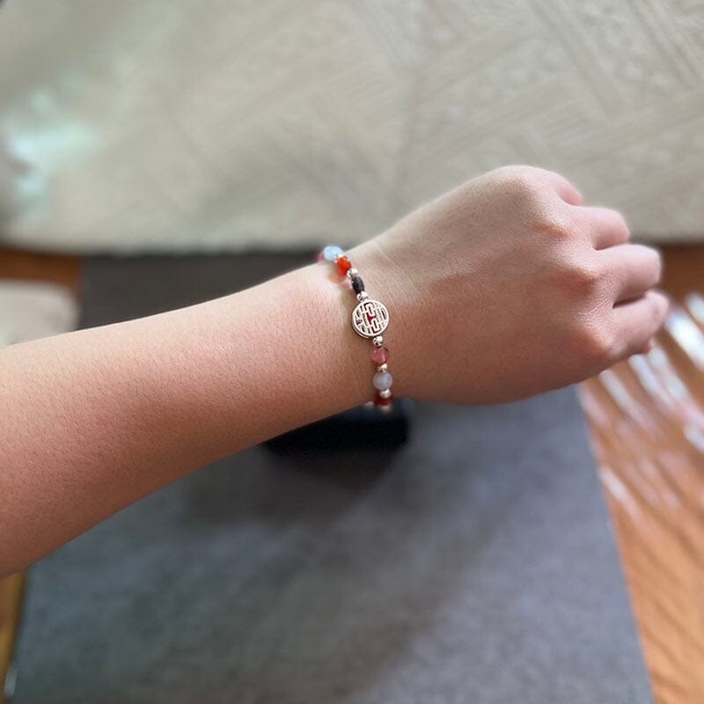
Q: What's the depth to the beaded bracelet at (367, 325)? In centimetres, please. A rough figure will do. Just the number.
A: 36
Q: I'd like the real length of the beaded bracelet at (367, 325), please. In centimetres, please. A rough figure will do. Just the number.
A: 6
